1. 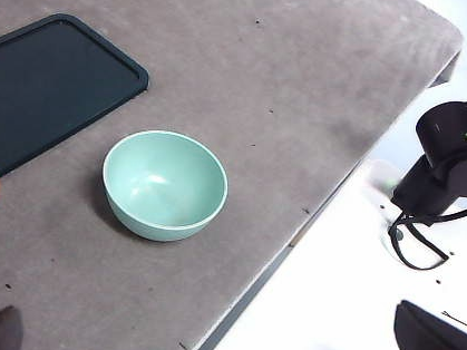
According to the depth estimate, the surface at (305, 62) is 77.4 centimeters from the camera.
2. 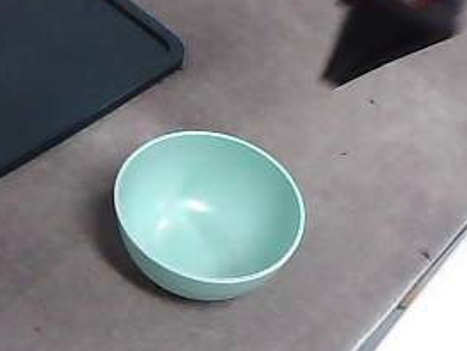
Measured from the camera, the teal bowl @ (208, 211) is 53.9 centimeters away.
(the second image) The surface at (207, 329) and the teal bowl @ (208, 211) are 8.9 centimeters apart.
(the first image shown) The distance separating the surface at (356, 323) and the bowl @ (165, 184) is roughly 24.0 centimeters.
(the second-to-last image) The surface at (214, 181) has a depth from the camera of 51.6 centimeters.
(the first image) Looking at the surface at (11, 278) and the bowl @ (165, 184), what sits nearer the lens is the surface at (11, 278).
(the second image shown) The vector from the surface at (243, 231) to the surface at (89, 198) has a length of 10.8 centimeters.
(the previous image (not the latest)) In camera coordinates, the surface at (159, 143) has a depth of 53.4 centimeters.
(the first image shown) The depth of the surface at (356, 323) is 50.3 centimeters.
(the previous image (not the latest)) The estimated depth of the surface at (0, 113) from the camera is 54.0 centimeters.
